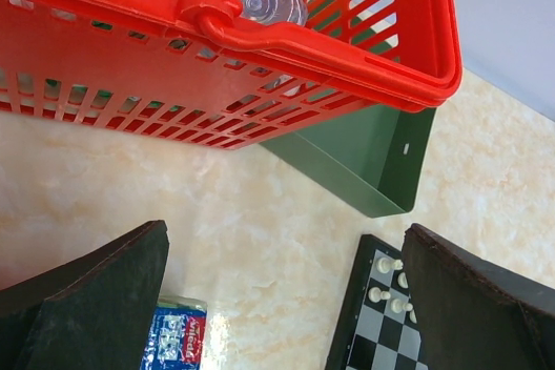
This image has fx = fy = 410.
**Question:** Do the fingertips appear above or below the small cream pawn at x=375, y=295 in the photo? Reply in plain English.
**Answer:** In the photo, the fingertips are above the small cream pawn at x=375, y=295.

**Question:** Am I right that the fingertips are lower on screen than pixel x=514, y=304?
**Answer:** No.

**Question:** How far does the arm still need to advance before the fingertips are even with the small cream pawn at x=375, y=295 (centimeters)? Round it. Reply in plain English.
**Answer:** Roughly 11 cm ahead of the tips.

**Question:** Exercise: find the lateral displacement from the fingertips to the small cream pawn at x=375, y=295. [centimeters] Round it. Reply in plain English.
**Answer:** It's 10 cm right.

